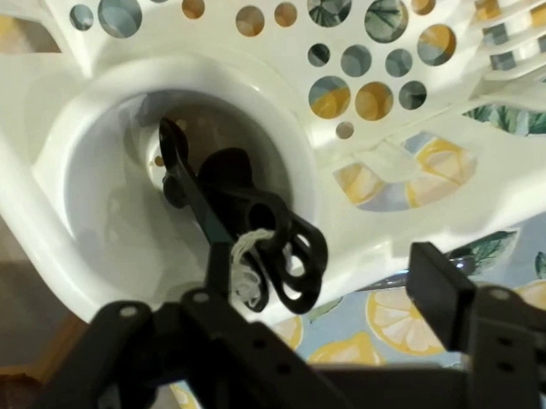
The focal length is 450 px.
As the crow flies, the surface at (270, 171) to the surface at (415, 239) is 6.8 cm.
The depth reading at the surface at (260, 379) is 8.4 cm.
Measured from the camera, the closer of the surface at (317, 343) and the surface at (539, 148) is the surface at (539, 148).
